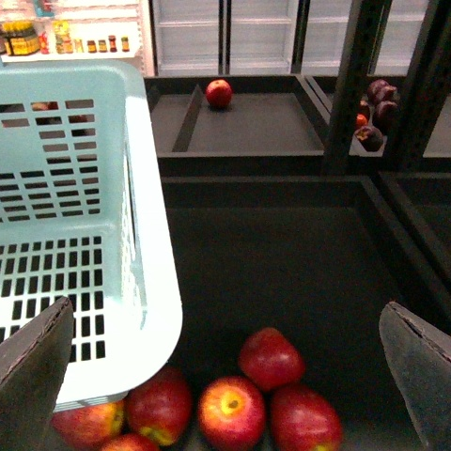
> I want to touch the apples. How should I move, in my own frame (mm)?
Approximately 80 mm to the right, 282 mm down and 231 mm forward.
